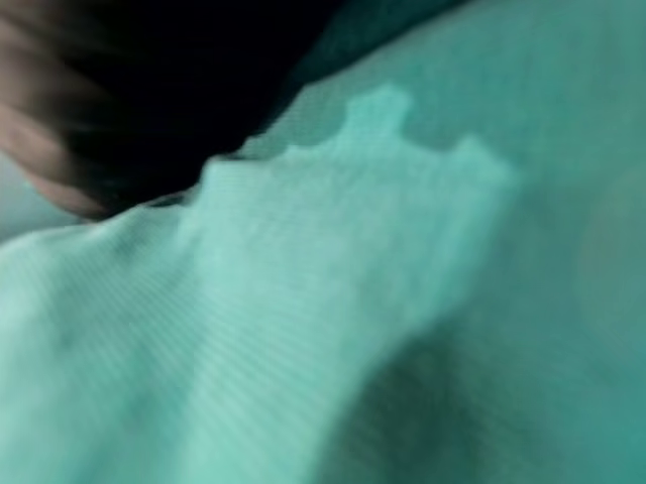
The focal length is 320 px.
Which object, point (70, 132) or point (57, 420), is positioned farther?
point (70, 132)

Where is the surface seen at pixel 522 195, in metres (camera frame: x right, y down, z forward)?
(0.035, -0.010, 0.052)

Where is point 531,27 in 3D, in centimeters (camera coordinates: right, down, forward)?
(3.9, -4.0, 5.6)

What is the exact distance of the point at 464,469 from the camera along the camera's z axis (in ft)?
0.11

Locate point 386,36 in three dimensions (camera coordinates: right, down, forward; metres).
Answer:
(0.016, -0.046, 0.066)

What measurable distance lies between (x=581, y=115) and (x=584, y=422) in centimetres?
5.1

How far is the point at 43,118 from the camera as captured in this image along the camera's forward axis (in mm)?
69

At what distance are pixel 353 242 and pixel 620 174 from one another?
40 millimetres

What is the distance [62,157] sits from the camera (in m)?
0.07

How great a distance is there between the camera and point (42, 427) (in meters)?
0.04

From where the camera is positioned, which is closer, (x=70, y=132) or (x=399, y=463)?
(x=399, y=463)

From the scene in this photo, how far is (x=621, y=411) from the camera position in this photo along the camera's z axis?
2.9 centimetres

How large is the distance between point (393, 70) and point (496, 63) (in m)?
0.02

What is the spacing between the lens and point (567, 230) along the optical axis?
5.0 cm

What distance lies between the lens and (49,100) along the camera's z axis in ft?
0.22

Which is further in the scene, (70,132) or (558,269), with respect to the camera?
(70,132)

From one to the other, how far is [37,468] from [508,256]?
0.244 feet

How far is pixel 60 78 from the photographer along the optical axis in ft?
0.22

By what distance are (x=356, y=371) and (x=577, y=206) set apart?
0.04 m

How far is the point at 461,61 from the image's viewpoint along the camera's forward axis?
6.1cm

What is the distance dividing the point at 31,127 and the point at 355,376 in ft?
0.28
